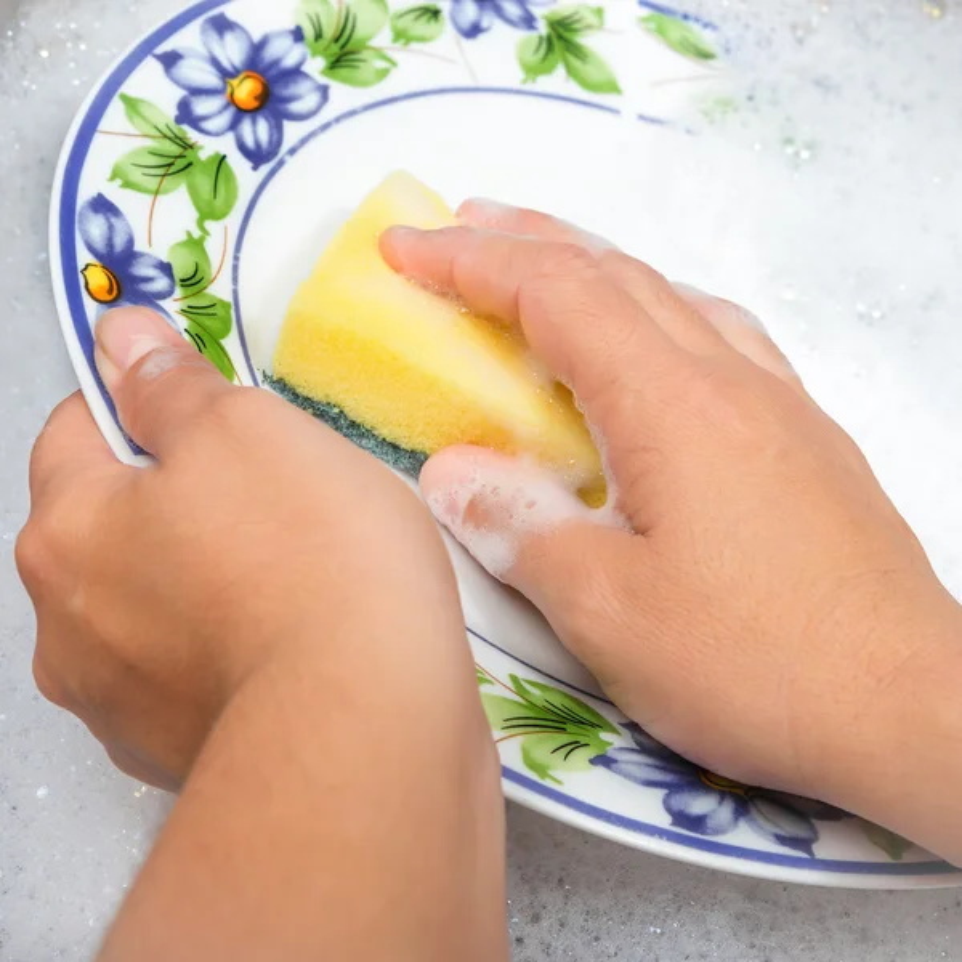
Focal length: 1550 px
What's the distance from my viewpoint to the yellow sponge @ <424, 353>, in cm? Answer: That's 35.0 centimeters.
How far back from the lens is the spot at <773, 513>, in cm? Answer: Around 32.9 centimeters.
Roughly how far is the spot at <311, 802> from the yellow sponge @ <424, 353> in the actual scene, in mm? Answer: 132 millimeters or so.
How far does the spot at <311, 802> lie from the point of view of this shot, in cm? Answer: I'd say 24.6 centimeters.
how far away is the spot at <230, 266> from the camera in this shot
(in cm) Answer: About 36.7 centimeters.
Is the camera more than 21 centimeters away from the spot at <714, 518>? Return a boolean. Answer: True
